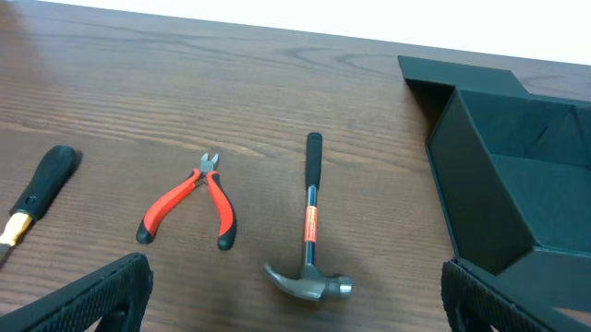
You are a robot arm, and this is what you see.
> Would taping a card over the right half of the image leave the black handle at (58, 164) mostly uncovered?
yes
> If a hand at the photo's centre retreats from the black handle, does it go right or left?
right
